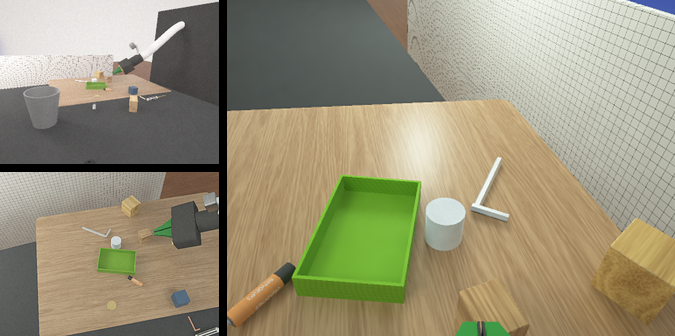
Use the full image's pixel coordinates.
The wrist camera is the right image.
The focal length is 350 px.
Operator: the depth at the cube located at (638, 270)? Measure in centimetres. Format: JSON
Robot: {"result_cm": 21}
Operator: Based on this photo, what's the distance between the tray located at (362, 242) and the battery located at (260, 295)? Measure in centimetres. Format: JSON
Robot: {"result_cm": 7}
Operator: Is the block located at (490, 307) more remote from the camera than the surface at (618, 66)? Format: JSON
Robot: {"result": false}
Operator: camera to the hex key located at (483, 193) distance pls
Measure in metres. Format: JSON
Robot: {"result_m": 0.31}
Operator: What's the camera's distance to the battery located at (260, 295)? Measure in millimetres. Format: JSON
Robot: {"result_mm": 209}
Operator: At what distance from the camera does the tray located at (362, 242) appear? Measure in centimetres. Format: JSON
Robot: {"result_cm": 26}
